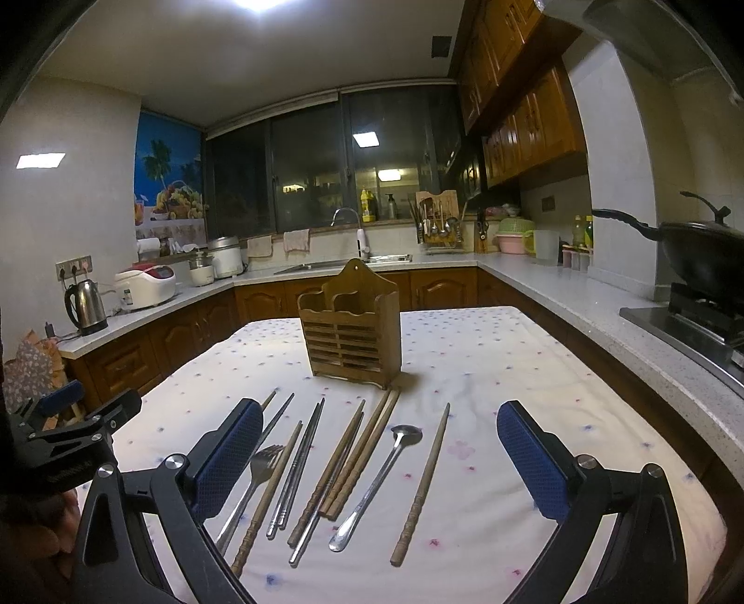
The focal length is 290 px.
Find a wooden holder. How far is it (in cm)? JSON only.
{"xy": [351, 330], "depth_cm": 40.5}
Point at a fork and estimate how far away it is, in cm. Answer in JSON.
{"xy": [261, 469], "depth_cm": 25.9}
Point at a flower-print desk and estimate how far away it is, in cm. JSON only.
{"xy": [534, 371], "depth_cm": 39.1}
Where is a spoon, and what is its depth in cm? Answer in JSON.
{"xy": [372, 483], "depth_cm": 23.9}
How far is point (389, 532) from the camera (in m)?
0.184
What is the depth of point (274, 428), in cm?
33.1
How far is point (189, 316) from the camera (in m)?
1.207
